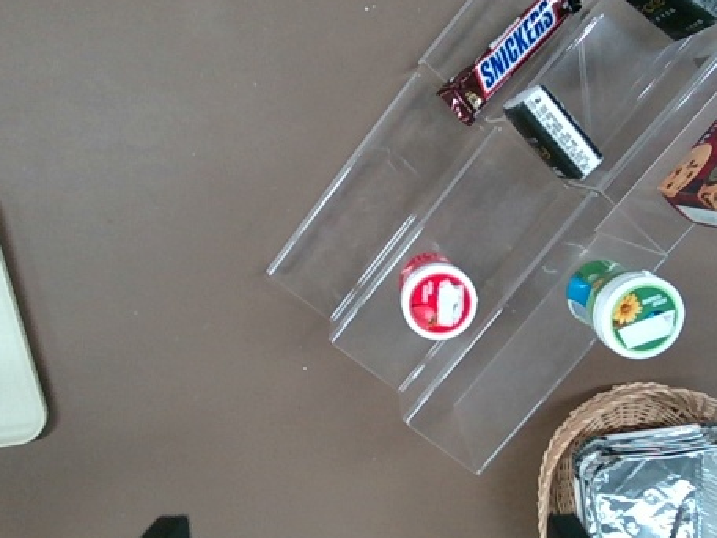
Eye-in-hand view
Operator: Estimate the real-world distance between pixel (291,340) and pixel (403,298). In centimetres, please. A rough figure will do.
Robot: roughly 24 cm
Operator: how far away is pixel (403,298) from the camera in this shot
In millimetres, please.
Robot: roughly 405 mm
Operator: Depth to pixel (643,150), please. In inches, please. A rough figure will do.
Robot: roughly 20 in
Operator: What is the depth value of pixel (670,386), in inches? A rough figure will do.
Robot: roughly 24 in
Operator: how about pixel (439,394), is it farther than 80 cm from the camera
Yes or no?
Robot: no
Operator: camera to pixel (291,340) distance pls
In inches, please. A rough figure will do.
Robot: roughly 24 in
